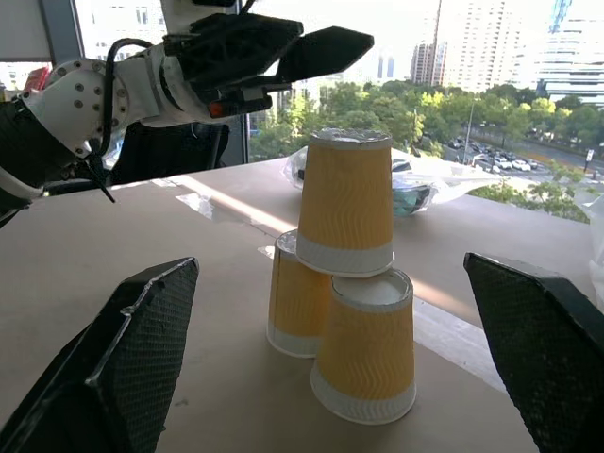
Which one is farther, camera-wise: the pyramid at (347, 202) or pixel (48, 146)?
Pixel (48, 146) is more distant.
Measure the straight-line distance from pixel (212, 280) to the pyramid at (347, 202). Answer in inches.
Straight line: 8.8 inches.
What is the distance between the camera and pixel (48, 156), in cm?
The depth is 27.9 centimeters.
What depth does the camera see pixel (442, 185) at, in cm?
Around 55.9 centimeters.
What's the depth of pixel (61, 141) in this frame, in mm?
Roughly 278 millimeters.
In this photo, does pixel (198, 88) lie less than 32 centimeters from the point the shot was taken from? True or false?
True.
